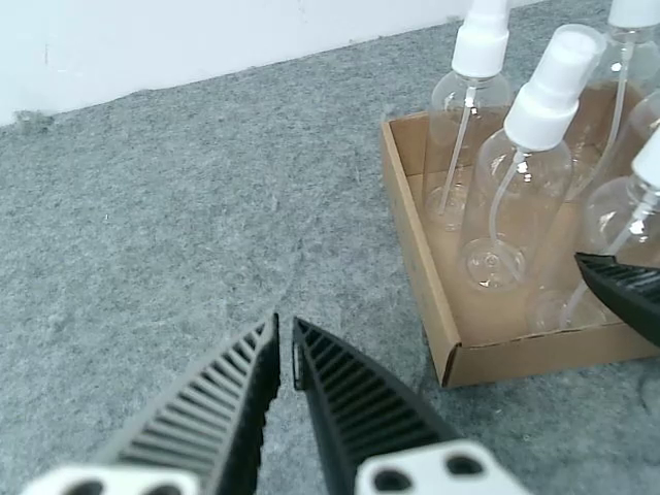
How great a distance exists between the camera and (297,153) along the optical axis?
0.38 metres

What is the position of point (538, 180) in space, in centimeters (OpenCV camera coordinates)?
(9.3, -3.1, 20.7)

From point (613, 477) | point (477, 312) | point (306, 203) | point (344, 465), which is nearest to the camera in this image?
point (344, 465)

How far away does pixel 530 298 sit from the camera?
0.879 ft

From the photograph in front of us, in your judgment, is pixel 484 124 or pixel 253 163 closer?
pixel 484 124

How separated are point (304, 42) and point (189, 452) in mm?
459

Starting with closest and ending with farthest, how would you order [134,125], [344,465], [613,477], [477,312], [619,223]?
1. [344,465]
2. [619,223]
3. [613,477]
4. [477,312]
5. [134,125]

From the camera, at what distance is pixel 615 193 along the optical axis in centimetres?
18.3

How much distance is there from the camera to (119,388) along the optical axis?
27.2cm

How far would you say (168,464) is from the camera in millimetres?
78

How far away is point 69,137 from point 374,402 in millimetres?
453

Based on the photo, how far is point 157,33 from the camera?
437 mm

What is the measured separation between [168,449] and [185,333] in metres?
0.22

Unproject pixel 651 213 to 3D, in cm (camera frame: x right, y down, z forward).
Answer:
(12.0, -1.3, 17.3)

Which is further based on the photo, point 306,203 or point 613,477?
point 306,203

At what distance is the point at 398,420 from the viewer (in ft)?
0.29

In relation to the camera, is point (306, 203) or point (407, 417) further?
point (306, 203)

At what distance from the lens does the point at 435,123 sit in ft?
0.83

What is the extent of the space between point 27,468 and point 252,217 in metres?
0.20

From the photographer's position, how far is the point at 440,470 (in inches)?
2.84

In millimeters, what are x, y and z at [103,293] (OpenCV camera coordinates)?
(-154, 30, 319)

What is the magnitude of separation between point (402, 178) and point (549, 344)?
116 millimetres

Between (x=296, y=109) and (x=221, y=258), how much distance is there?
0.17 meters
